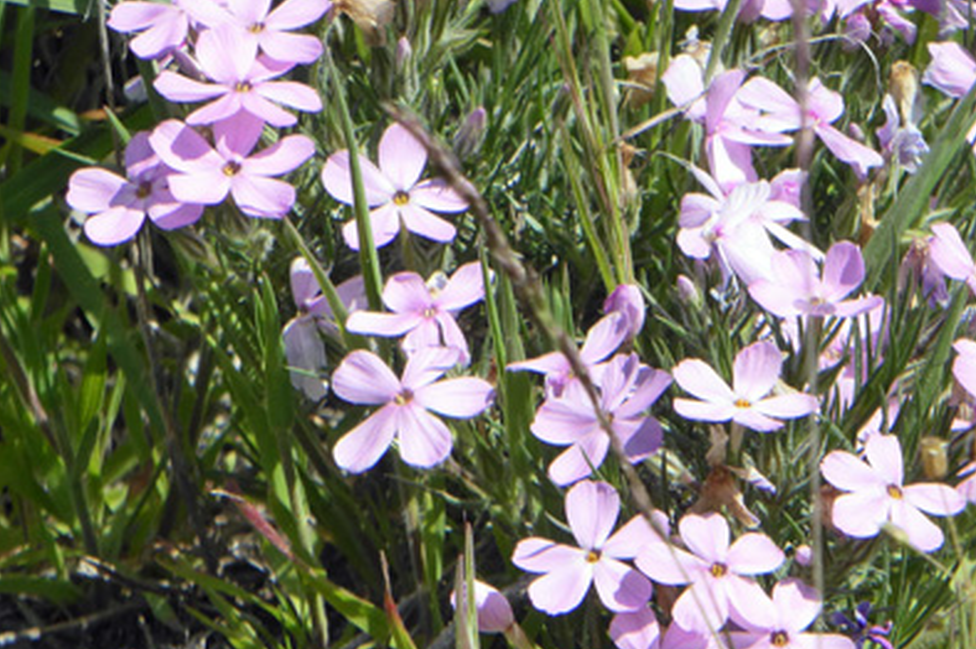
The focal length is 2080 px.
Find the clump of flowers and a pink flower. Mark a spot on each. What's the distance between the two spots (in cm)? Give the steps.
Clump of flowers: at (729, 271), depth: about 30.9 cm
Pink flower: at (239, 82), depth: about 31.4 cm
Gap in the image plane: about 7.9 cm
Depth gap = 31.4 - 30.9 = 0.5 cm
Straight-line distance = sqrt(gap in the image plane^2 + depth gap^2) = sqrt(7.9^2 + 0.5^2) = 7.9 cm
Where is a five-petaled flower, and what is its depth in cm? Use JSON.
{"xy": [405, 407], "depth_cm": 29.9}
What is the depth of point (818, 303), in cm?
29.6
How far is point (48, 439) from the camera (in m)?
0.373
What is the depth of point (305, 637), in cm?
35.7
